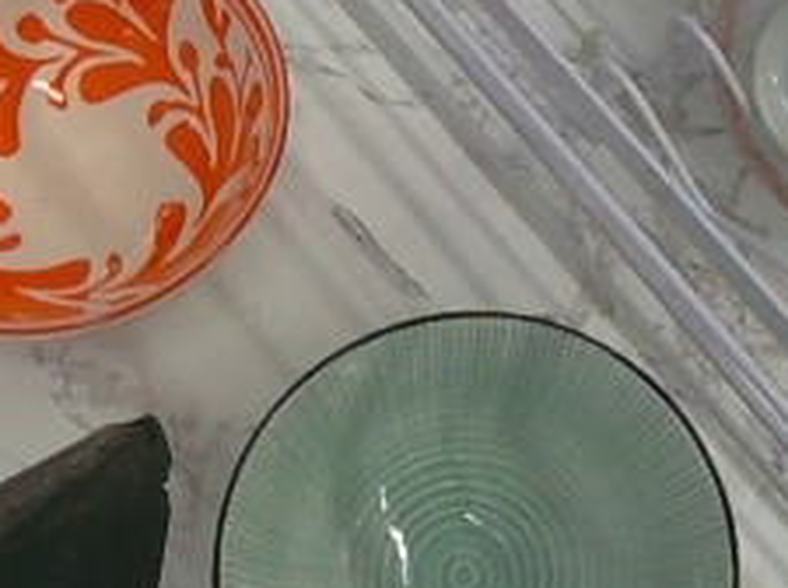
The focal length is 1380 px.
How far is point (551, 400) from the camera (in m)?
0.328
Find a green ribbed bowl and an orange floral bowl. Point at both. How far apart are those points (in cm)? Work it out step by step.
Green ribbed bowl: pixel (478, 568), depth ≈ 33.6 cm
Orange floral bowl: pixel (29, 131), depth ≈ 36.0 cm
Offset in the image plane ≈ 16.2 cm
Depth offset = 36.0 - 33.6 = 2.4 cm
Total distance = sqrt(offset in the image plane^2 + depth offset^2) = sqrt(16.2^2 + 2.4^2) = 16.4 cm
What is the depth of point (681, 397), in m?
0.377
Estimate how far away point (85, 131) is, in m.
0.363
